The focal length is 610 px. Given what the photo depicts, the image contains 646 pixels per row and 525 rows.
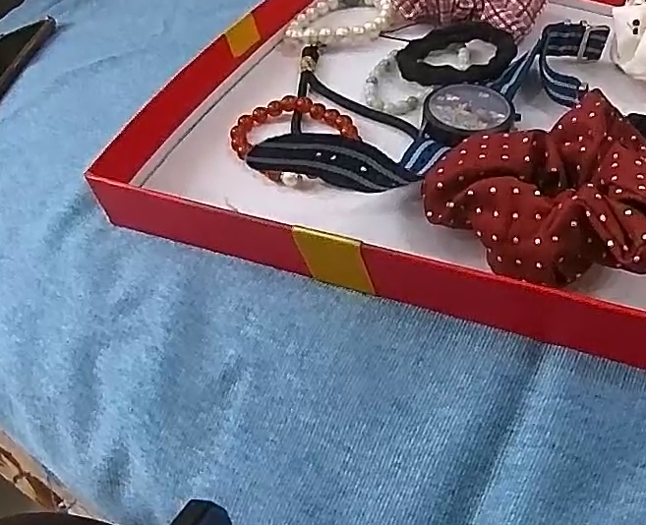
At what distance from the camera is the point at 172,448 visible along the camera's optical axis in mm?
195

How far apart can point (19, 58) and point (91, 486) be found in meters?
0.349

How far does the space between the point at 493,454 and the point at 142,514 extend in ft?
0.394

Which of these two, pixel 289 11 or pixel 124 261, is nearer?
pixel 124 261

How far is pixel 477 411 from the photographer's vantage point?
0.574 ft

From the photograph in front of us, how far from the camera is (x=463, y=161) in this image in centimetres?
20.8

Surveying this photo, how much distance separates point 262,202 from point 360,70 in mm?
100

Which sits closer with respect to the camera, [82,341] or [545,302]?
[545,302]

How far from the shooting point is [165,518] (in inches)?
7.23

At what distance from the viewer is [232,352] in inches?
8.25

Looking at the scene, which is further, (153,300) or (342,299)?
(153,300)

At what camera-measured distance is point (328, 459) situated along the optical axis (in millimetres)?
179

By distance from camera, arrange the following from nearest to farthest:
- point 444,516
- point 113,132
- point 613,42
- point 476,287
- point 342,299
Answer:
1. point 444,516
2. point 476,287
3. point 342,299
4. point 613,42
5. point 113,132

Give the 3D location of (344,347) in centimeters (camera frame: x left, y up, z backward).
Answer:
(-0.7, -2.8, -20.0)

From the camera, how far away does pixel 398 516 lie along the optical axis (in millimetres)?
162

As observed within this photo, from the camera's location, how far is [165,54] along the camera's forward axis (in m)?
0.366

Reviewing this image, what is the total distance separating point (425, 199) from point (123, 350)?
12.7 cm

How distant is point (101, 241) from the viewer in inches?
10.28

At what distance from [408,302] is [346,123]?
9.9 centimetres

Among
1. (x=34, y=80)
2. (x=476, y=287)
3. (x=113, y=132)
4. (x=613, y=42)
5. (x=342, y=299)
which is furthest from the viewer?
(x=34, y=80)

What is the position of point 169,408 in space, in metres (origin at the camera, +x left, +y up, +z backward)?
(0.056, -0.049, -0.204)

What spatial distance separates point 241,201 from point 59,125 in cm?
16.5

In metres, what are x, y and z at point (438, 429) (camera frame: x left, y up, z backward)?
(-0.034, -0.050, -0.175)
